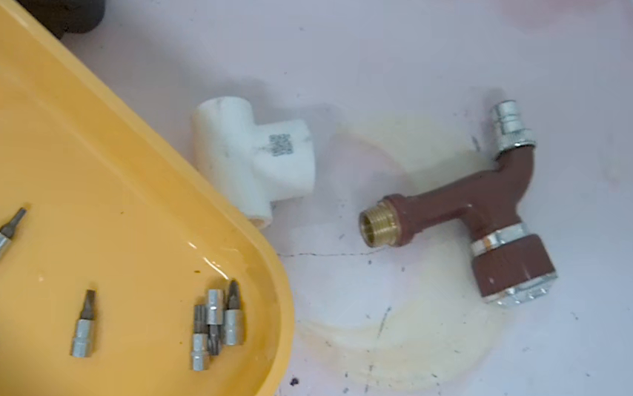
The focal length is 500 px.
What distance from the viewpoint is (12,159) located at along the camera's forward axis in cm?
25.6

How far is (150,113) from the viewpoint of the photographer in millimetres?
282

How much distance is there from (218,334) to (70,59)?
0.139 meters

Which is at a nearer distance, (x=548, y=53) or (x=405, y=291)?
(x=405, y=291)

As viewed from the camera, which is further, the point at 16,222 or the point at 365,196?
the point at 365,196

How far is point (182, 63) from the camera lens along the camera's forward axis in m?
0.293

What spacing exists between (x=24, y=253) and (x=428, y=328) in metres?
0.226

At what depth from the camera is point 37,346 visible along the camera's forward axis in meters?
0.237

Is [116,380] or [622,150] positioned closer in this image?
[116,380]

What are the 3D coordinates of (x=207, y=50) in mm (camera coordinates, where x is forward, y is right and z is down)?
(299, -65, -77)

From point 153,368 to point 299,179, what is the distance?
0.121m

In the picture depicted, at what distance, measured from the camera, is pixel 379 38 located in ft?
1.064

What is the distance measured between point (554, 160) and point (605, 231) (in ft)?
0.167

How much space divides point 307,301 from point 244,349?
45 millimetres

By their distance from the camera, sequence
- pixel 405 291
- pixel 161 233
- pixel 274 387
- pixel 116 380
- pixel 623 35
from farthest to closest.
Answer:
1. pixel 623 35
2. pixel 405 291
3. pixel 161 233
4. pixel 116 380
5. pixel 274 387

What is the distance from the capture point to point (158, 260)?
0.858 ft

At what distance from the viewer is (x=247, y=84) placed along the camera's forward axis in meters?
0.299

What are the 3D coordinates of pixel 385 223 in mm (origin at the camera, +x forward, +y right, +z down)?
(274, 35, 15)

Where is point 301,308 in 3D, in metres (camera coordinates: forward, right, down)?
(0.276, -0.010, 0.059)

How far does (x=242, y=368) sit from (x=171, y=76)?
0.519 feet

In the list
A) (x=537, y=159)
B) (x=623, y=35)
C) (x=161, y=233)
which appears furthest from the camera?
(x=623, y=35)

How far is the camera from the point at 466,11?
1.120 feet

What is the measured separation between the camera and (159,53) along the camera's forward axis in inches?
11.49
